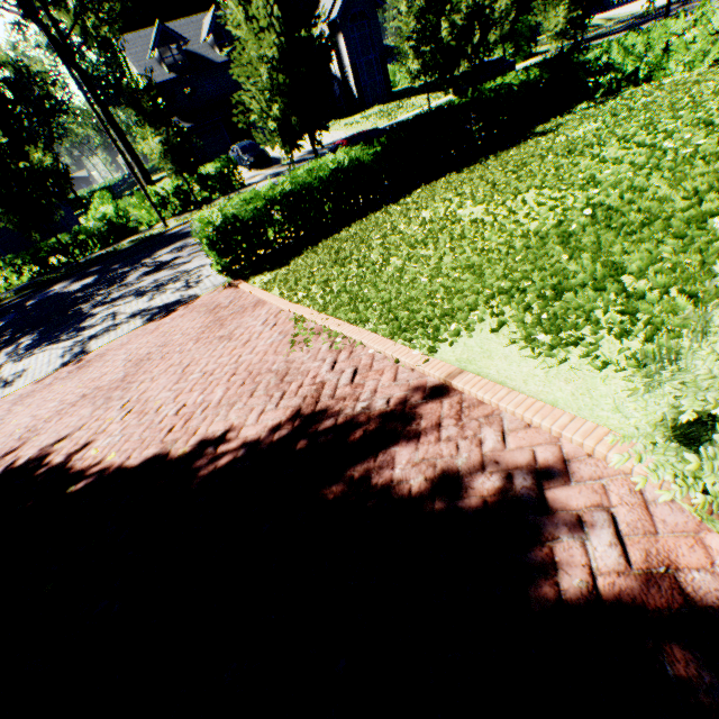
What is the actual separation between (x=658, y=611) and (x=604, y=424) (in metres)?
1.09

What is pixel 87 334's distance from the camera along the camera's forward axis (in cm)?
1027

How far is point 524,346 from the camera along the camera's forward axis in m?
3.29

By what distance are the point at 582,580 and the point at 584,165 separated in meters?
7.42

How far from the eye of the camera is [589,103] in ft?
41.2

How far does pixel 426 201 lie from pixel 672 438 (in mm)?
8771

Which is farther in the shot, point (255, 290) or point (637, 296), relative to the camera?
point (255, 290)

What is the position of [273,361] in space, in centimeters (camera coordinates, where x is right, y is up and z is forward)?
(-118, -2, 493)

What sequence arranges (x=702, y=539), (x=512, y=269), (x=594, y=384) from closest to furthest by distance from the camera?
(x=702, y=539) → (x=594, y=384) → (x=512, y=269)

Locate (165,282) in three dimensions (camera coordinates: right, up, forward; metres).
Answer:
(-6.49, 2.58, 12.05)

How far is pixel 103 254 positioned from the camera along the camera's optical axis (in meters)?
19.3

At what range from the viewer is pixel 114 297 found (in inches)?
496

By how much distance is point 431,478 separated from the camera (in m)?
2.55

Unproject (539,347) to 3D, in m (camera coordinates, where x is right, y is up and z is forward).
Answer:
(1.61, 0.11, 3.21)

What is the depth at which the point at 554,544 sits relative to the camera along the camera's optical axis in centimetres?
195

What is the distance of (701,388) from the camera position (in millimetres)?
1498

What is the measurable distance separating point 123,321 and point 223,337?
5.68m

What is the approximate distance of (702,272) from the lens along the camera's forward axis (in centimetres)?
263

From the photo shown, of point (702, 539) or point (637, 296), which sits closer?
point (702, 539)

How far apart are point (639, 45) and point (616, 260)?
1380 cm

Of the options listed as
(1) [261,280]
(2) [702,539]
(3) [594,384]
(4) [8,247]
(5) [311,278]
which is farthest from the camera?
(4) [8,247]

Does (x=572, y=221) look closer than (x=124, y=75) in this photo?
Yes

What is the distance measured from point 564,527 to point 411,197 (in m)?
10.3
